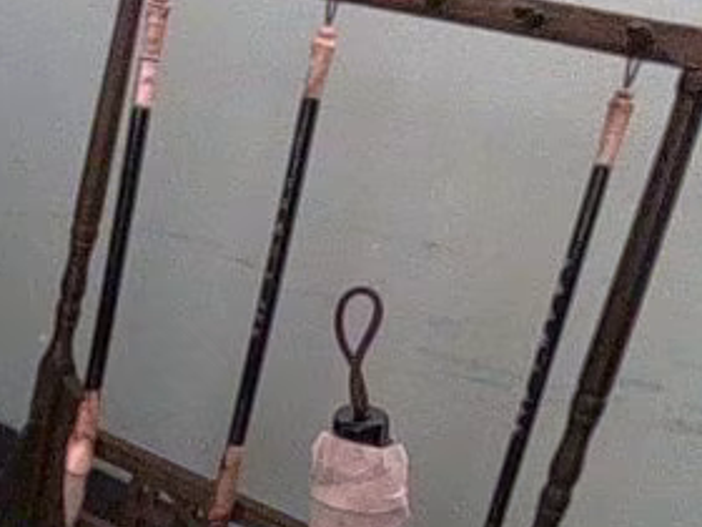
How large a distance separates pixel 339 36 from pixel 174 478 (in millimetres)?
275

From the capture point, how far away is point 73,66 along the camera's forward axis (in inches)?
26.25

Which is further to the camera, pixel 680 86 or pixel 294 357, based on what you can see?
pixel 294 357

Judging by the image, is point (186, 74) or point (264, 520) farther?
point (186, 74)

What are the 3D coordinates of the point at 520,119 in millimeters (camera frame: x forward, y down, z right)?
(544, -76, 90)

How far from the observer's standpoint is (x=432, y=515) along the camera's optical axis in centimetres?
58.4

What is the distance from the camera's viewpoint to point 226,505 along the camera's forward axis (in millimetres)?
436

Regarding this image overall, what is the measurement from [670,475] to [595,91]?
0.675 feet

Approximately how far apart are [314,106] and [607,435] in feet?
0.833

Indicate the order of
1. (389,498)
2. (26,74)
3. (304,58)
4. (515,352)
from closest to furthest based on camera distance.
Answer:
(389,498) < (515,352) < (304,58) < (26,74)

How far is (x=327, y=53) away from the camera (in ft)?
1.334

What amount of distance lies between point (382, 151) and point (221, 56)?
0.401 ft

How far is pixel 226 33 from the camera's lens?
0.616 metres

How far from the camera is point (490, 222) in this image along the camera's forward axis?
55.5 cm

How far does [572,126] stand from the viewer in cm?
53.3

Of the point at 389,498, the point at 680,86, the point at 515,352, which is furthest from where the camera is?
the point at 515,352

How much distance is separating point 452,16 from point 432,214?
0.636 ft

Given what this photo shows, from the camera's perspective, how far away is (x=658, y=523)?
20.83 inches

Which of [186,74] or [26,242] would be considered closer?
[186,74]

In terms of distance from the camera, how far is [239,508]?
1.452ft

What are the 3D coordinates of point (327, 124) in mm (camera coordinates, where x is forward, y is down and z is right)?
(593, -81, -15)

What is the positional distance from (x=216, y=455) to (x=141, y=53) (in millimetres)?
301

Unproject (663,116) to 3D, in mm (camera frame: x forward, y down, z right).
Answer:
(513, -73, 156)
